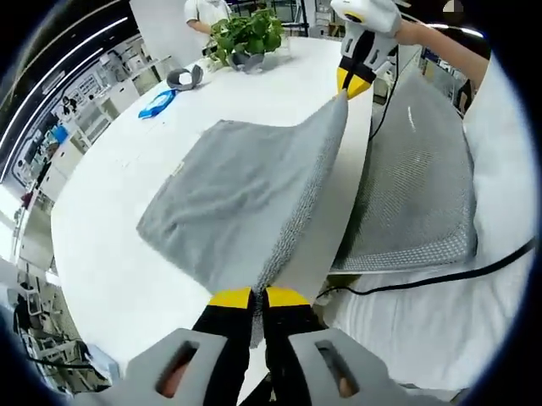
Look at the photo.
towel pixel ... (241, 190)
depth of the point at (180, 185) (meters) ... 0.33
the point at (235, 296)-the point at (206, 196) closer to camera ... point at (235, 296)
desk pixel ... (110, 194)
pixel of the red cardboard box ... Not in the image
